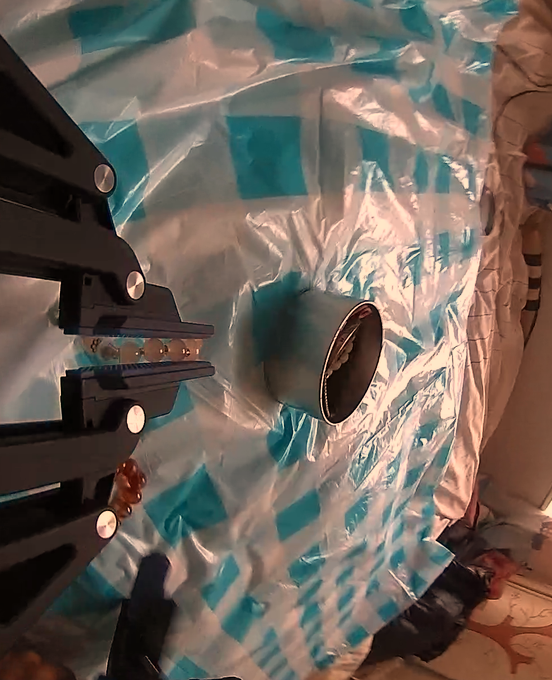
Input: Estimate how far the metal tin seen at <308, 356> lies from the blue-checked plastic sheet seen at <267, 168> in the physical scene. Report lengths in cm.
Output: 12.3 centimeters
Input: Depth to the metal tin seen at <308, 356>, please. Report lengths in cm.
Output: 22.8 centimeters
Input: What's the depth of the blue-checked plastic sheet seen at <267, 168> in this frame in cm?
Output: 19.1 centimeters
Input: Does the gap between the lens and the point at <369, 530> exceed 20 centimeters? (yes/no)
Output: Yes
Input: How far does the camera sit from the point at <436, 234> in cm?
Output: 41.2 centimeters
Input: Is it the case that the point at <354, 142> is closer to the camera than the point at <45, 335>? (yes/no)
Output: No
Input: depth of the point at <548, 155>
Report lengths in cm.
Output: 53.4 centimeters
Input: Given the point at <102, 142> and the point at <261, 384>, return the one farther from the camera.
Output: The point at <261, 384>
